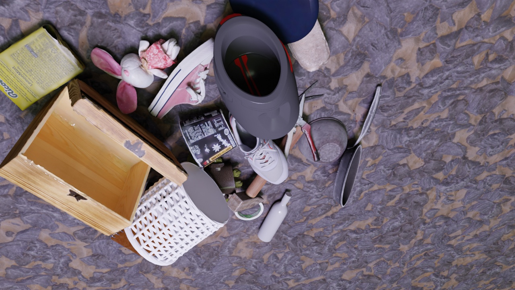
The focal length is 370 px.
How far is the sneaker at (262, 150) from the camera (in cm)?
91.3
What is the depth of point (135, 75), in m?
0.776
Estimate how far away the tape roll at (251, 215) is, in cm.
117.2
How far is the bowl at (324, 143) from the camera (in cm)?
103.4
